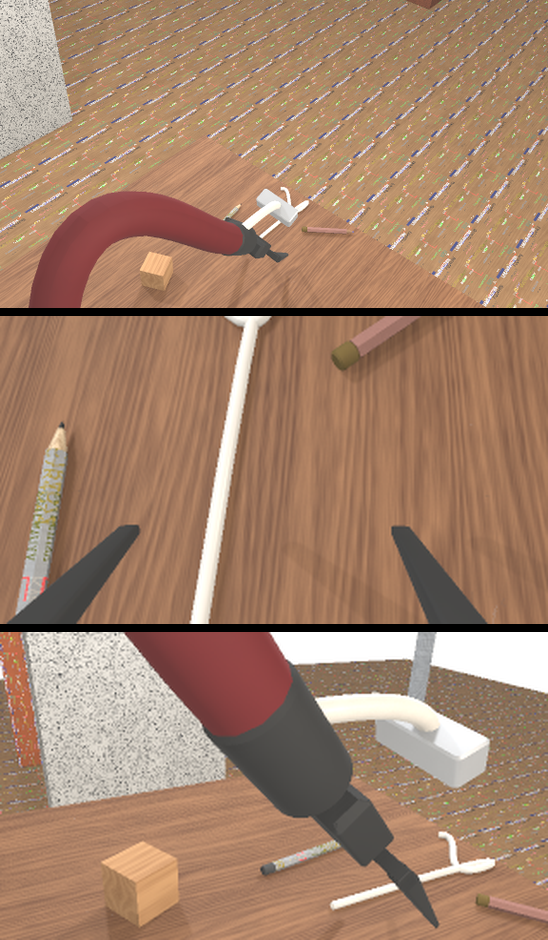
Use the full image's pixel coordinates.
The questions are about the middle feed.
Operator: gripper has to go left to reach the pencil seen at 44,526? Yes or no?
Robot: yes
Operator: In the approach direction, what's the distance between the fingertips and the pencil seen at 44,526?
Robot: about 40 mm
